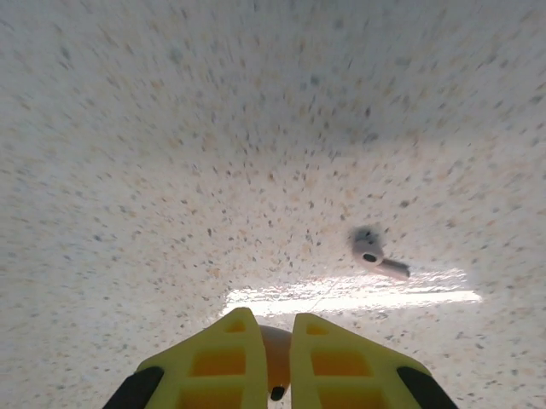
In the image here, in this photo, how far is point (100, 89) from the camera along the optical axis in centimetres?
18.1

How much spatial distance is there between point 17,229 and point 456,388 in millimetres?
279

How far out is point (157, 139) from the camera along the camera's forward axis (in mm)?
181

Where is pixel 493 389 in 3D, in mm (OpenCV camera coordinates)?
(117, 97, 177)

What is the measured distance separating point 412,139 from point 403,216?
0.04 metres

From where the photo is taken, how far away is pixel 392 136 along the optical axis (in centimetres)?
15.9

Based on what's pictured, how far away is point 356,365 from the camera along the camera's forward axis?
7.0 centimetres

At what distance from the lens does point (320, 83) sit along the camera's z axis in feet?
0.52

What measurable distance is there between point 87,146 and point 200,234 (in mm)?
83

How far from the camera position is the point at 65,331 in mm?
223

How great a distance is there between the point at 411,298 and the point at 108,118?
19.0 cm

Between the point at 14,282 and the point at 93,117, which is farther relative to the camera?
the point at 14,282

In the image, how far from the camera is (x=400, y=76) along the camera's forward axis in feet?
0.50

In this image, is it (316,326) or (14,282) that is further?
(14,282)

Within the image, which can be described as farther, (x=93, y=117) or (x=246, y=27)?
(x=93, y=117)

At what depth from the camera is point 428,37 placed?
147 mm

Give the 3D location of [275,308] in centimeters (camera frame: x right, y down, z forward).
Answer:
(0.1, 5.8, 19.0)
